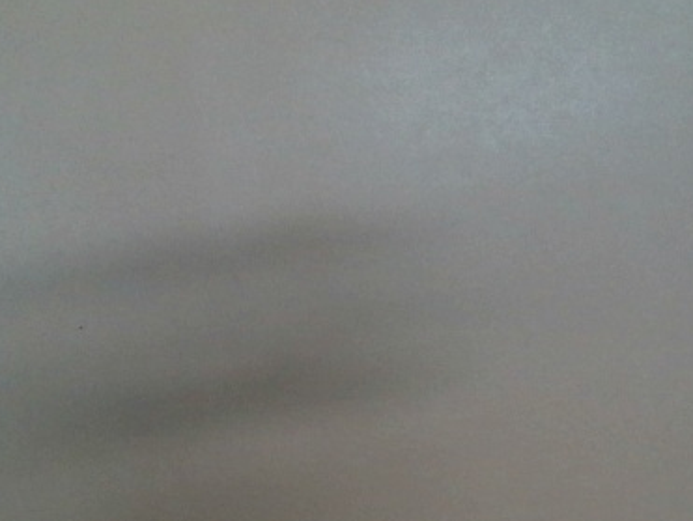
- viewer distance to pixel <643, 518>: 21 inches
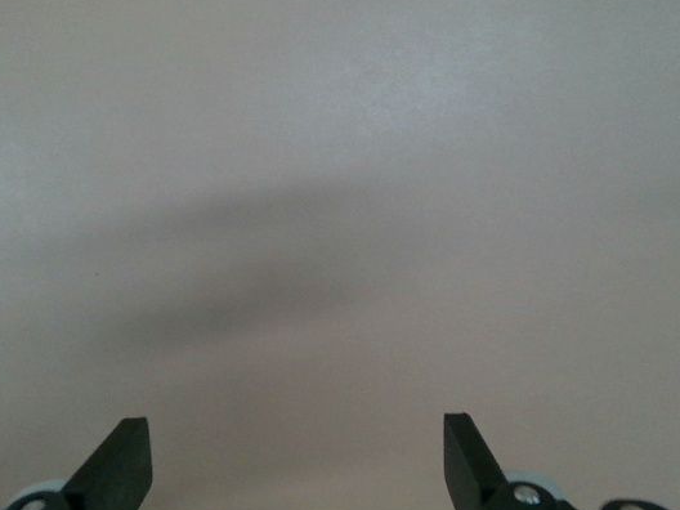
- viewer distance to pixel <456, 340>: 22 inches
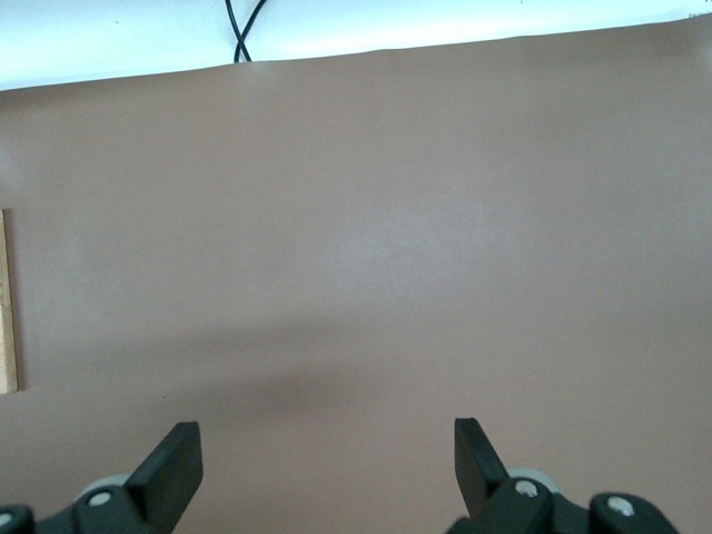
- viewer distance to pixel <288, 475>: 22 inches
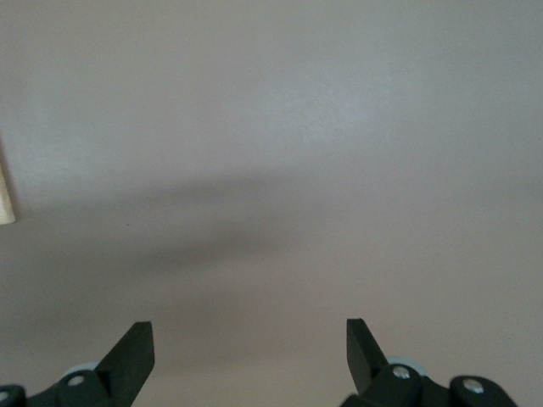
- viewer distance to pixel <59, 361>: 24 inches
